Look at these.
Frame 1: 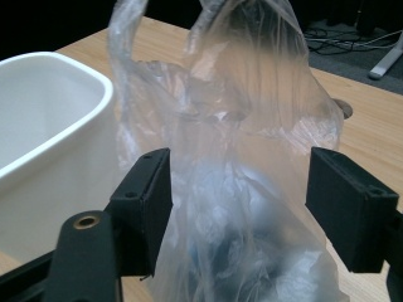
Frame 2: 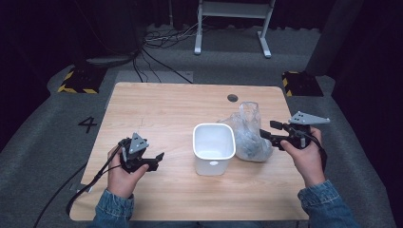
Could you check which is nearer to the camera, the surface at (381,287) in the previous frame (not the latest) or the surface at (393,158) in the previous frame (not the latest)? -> surface at (381,287) in the previous frame (not the latest)
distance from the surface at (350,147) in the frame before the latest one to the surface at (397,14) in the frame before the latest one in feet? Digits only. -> 6.1
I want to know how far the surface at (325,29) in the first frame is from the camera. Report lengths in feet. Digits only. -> 6.2
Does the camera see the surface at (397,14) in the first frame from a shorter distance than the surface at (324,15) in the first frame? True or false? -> true
